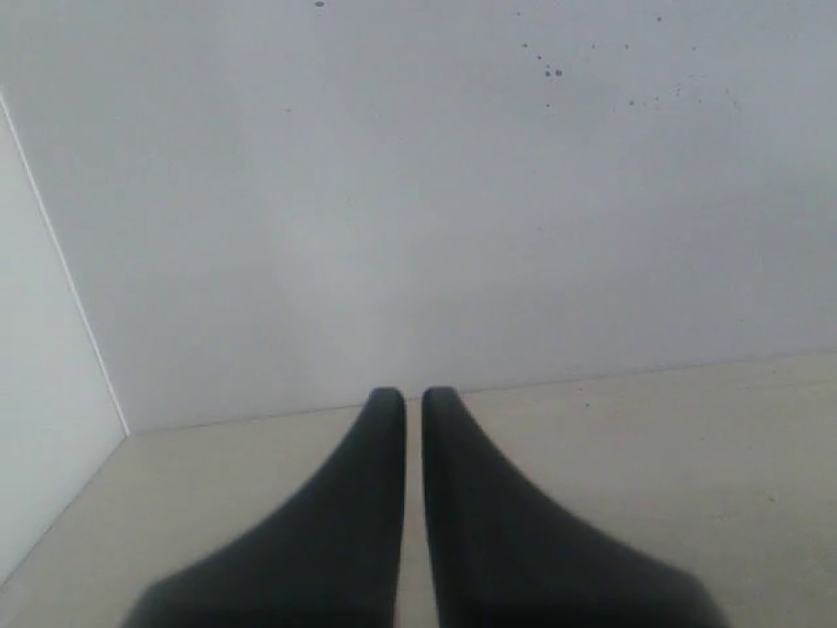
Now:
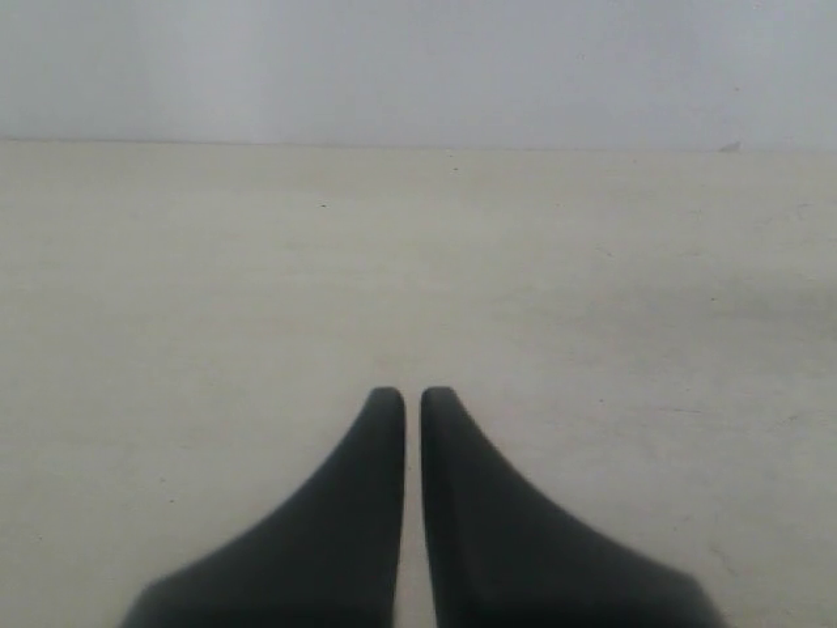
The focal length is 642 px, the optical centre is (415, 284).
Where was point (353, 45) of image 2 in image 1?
[466, 314]
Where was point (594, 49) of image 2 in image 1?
[694, 281]
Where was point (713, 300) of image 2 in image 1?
out of view
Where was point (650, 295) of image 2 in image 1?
[817, 554]
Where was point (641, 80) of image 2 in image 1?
[750, 300]
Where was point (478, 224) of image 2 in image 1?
[614, 480]
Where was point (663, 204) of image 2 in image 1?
[808, 430]
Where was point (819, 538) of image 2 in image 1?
out of view
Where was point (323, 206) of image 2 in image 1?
hidden
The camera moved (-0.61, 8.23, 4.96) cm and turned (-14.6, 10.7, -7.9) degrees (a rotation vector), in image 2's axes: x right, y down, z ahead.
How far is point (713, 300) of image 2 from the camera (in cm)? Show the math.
Match in image 1: out of view, so can't triangulate
Depth ≈ 46.5 cm
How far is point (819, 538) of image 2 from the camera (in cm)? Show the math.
Match in image 1: out of view, so can't triangulate
Depth ≈ 30.2 cm
